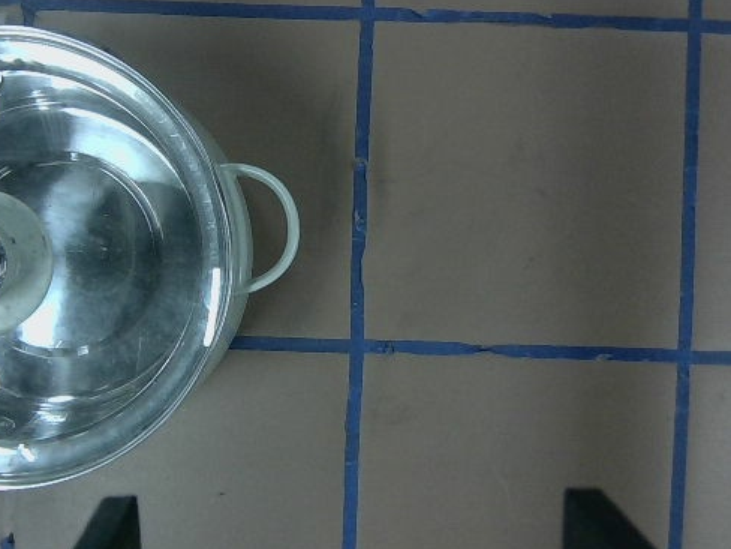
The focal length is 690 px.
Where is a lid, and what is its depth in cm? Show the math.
Position in the image: (24, 276)
Edges: (23, 27), (23, 485)
Size in the image = 485 - 27 = 458 px
Physical size ≈ 24.0 cm
Distance from the camera = focal length · physical size / size in the image = 690 · 24.0 / 458 = 36.2 cm
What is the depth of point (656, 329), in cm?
50.1
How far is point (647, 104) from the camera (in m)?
0.50
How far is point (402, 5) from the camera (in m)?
0.50
